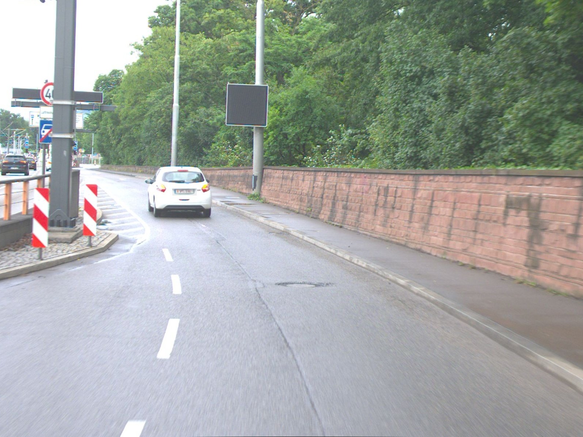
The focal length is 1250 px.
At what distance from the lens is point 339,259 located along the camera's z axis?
24691mm

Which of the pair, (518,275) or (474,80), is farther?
(474,80)

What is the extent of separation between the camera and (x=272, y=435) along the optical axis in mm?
8593

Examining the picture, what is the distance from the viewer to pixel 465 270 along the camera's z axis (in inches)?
850

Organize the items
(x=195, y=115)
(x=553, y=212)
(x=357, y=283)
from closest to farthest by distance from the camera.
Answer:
(x=553, y=212)
(x=357, y=283)
(x=195, y=115)

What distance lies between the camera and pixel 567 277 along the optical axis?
16.6m

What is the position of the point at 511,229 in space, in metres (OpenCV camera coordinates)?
(3.41, 0.17, 19.37)

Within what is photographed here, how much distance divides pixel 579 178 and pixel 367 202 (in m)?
11.5

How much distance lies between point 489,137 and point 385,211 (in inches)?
157

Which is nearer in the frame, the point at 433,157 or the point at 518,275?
the point at 518,275

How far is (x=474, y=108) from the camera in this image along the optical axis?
2657 cm

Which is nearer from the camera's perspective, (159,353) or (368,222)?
(159,353)

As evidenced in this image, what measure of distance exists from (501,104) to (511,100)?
1.85m

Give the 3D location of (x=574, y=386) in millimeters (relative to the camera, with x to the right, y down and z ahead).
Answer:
(2314, 1361, 10201)

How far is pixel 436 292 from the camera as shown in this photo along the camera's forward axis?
17.9 m

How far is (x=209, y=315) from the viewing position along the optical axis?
1577 cm

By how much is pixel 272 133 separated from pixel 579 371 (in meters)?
34.7

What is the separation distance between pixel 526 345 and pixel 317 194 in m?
24.0

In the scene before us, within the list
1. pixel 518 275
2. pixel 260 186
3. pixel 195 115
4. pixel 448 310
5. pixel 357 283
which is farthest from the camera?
pixel 195 115

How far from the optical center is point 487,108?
83.3 feet

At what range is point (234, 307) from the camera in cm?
1655

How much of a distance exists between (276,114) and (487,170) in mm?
20619

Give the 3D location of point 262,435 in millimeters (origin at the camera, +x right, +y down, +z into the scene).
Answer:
(-197, 1483, 8582)
